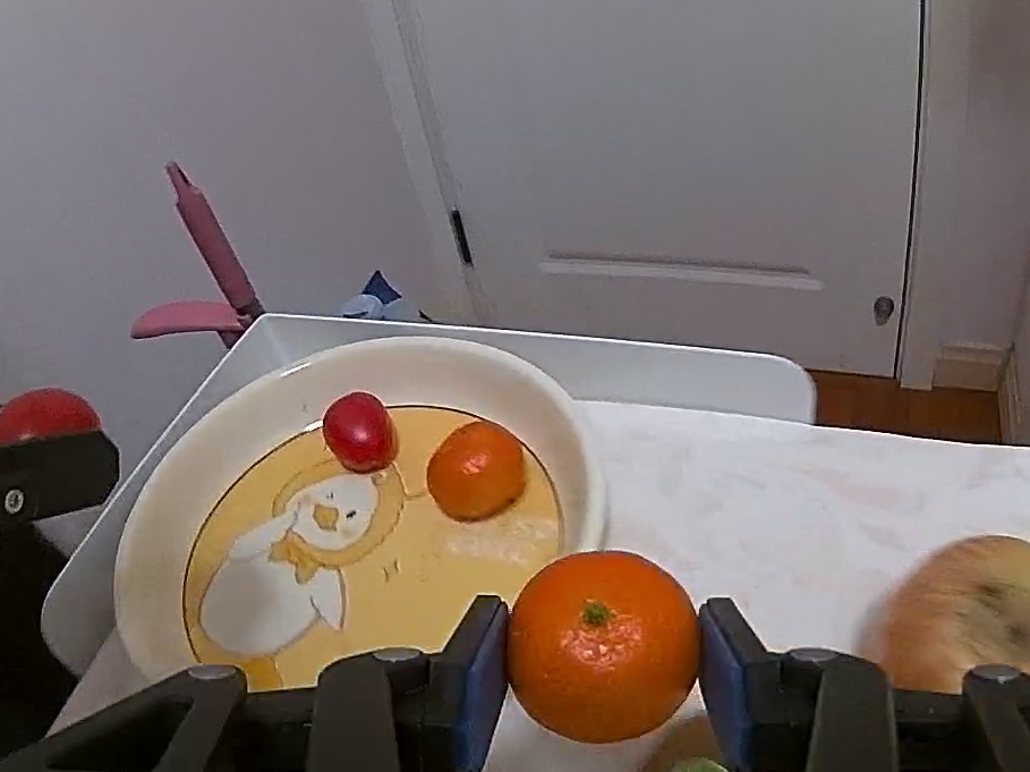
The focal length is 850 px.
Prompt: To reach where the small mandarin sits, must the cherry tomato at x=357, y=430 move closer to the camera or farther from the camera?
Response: Closer.

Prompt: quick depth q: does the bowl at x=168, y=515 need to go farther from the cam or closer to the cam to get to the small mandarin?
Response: Closer.

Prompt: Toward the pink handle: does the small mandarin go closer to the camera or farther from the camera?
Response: Farther.

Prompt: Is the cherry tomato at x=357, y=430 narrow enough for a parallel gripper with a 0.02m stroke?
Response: No.

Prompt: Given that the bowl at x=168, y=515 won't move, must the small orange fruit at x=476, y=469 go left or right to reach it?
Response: Left.

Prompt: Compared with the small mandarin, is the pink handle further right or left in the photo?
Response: Left.

